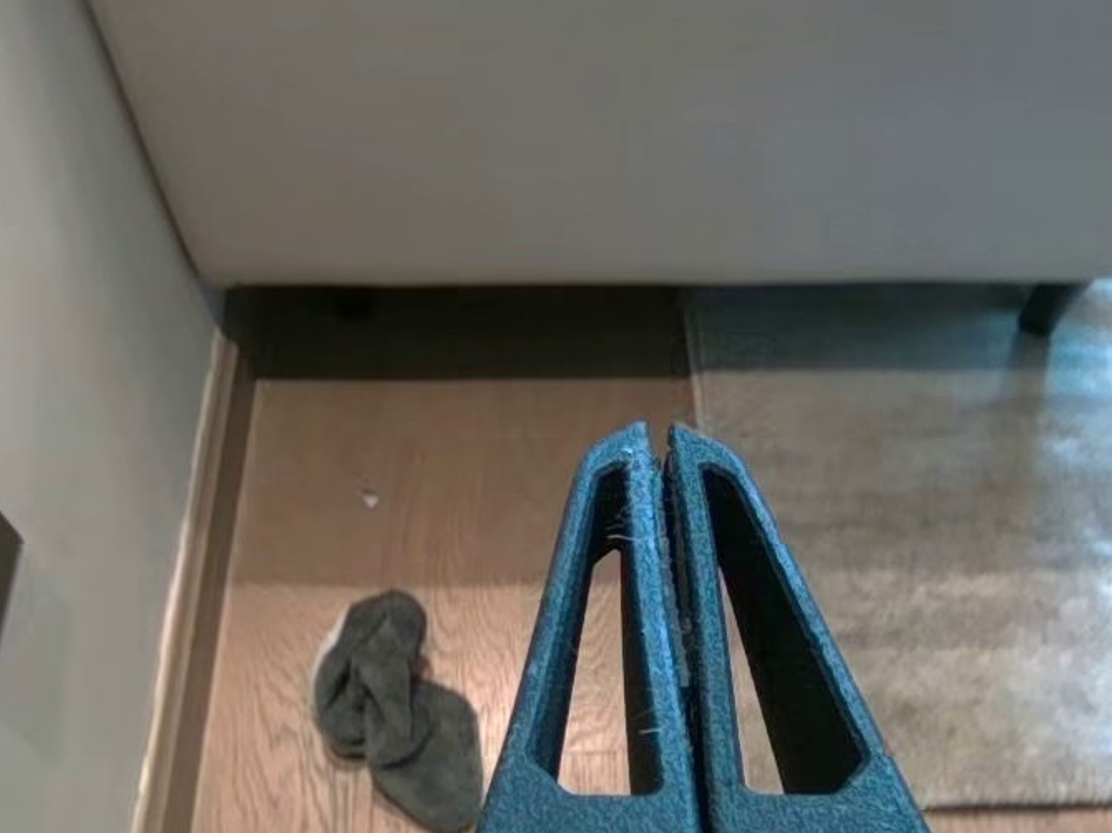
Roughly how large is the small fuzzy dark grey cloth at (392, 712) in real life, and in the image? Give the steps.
Actual span ≈ 17.3 cm
Edges: (345, 618), (452, 832)
Span in the image = √((452 - 345)² + (832 - 618)²) = 239 px
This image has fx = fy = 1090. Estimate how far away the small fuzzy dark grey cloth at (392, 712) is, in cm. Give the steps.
Distance = focal length × actual span / span in the image = 1090 × 17.3 / 239 = 78.9 cm
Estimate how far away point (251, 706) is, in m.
0.832
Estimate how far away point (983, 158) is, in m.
0.750
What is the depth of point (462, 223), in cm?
78.9
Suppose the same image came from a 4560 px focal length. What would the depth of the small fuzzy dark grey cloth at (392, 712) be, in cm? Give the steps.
Distance = focal length × actual span / span in the image = 4560 × 17.3 / 239 = 330.1 cm
